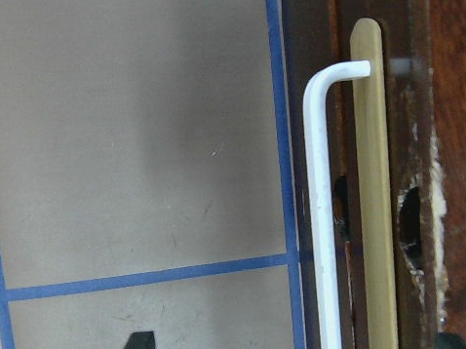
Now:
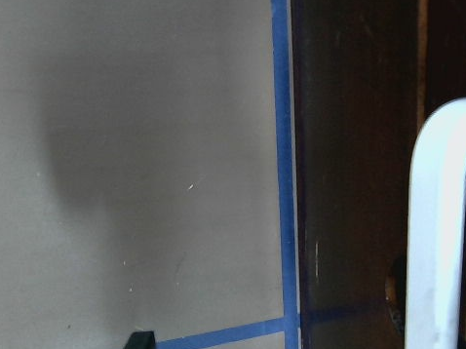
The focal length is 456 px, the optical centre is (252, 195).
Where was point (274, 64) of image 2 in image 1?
[271, 65]
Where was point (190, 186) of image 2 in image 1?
[213, 153]
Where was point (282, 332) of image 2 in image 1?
[285, 265]
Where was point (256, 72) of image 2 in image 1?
[259, 71]
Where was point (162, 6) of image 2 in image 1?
[191, 29]
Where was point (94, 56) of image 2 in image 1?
[147, 64]
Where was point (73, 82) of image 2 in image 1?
[134, 82]
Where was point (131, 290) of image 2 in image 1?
[173, 226]
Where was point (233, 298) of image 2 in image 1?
[247, 236]
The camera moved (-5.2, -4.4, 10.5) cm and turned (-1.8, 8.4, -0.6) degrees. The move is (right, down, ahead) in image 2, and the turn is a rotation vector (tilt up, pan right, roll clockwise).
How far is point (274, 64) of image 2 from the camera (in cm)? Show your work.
In image 1: (271, 65)
Lens distortion: small
With the camera's turn undone = (271, 65) rotated by (1.8, -8.4, 0.6) degrees = (205, 49)
Parallax in x = 205 - 274 = -69 px
Pixels from centre = 205 - 252 = -47 px
Depth = (focal length * move right - pixels from centre * move ahead) / parallax = (456 * (-5.2) - (-47) * 10.5) / (-69) = (-2371.2 - (-493.5)) / (-69) = -1877.7 / (-69) = 27.2 cm
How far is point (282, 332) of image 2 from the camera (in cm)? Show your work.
In image 1: (285, 265)
Lens distortion: small
With the camera's turn undone = (285, 265) rotated by (1.8, -8.4, 0.6) degrees = (217, 250)
Parallax in y = 250 - 332 = -82 px
Pixels from centre = 250 - 195 = 55 px
Depth = (focal length * move down - pixels from centre * move ahead) / parallax = (456 * (-4.4) - 55 * 10.5) / (-82) = (-2006.4 - 577.5) / (-82) = -2583.9 / (-82) = 31.5 cm
